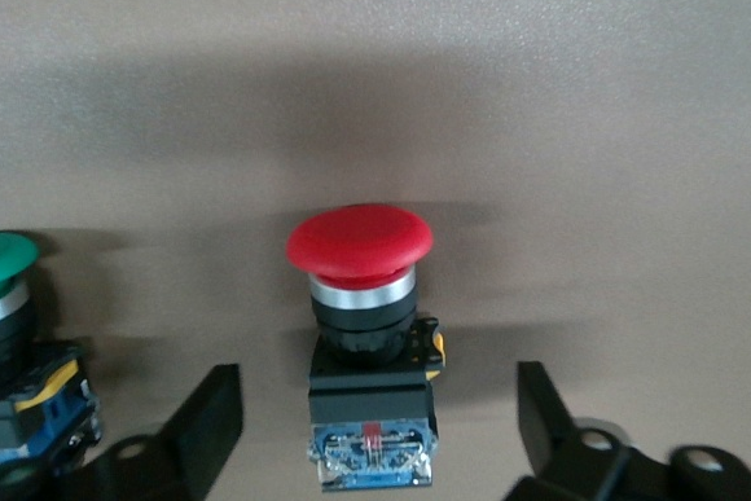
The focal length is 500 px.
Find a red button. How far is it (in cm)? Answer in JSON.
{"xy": [359, 247], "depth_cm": 13.4}
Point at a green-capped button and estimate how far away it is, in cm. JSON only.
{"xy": [16, 251], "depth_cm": 14.7}
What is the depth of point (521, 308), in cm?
16.6
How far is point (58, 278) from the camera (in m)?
0.16
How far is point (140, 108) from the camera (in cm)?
14.7
